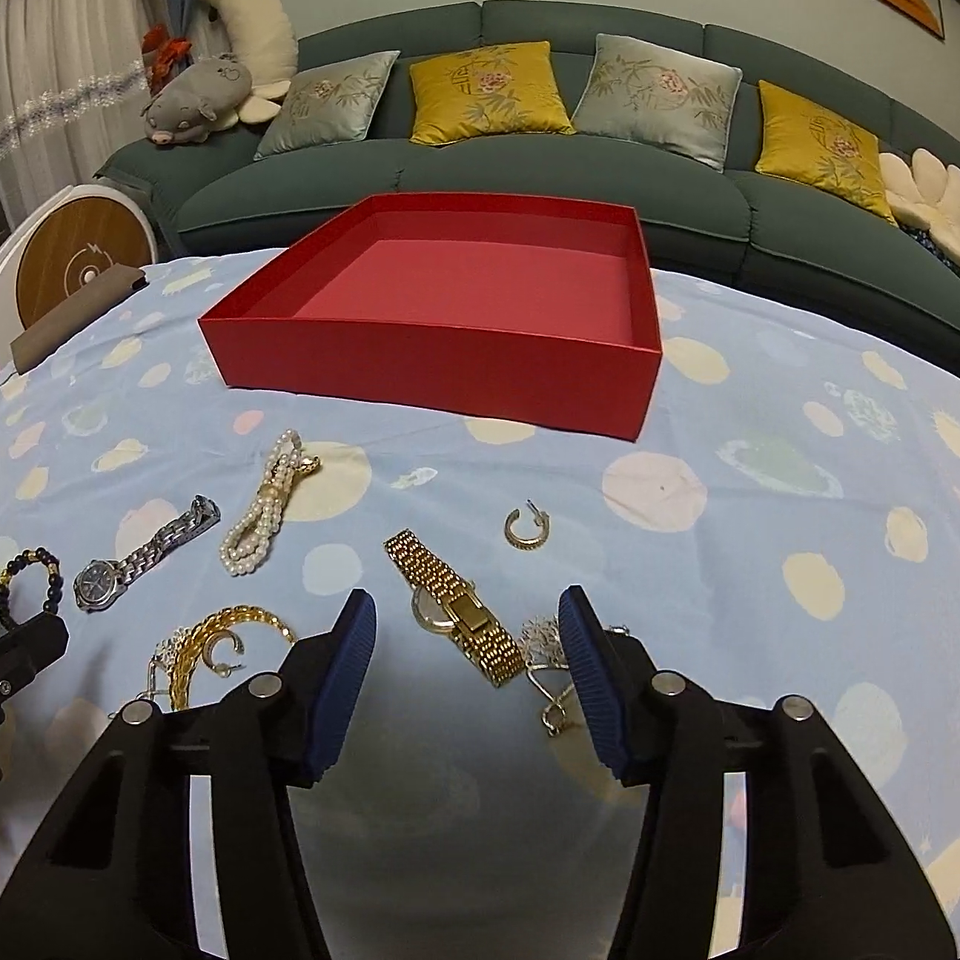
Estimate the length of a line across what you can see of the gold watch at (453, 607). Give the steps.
Real size ≈ 2.1 cm
Edges: (433, 632), (473, 585)
Apparent size = √((473 - 433)² + (632 - 585)²) = 62 px
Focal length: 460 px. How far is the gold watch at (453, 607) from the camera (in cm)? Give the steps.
Depth = focal length · real size / apparent size = 460 · 2.1 / 62 = 15.6 cm
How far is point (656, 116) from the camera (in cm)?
79.3
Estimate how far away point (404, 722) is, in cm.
12.8
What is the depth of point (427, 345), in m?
0.19
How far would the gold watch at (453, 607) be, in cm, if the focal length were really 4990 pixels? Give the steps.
Depth = focal length · real size / apparent size = 4990 · 2.1 / 62 = 169.0 cm
